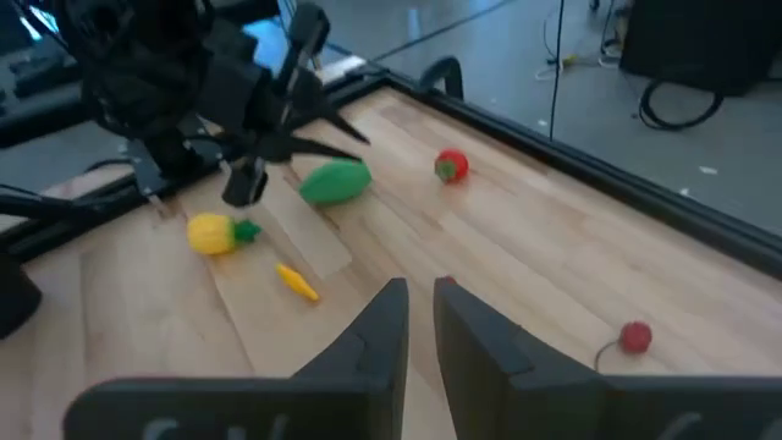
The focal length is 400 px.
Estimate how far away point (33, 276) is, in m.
0.495
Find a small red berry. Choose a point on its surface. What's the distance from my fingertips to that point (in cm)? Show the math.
Where the fingertips would meet: pixel (426, 290), depth ≈ 10.9 cm
Small red berry: pixel (637, 330), depth ≈ 29.4 cm
Ahead = object depth - fingertip depth = 29.4 - 10.9 = 18.5 cm
Right of the fingertips ≈ 17.7 cm
Down from the fingertips ≈ 6.3 cm
Distance = √(ahead² + right² + down²) = √(18.5² + 17.7² + 6.3²) = 26.4 cm
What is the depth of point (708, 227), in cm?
35.5
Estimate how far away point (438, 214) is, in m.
0.447
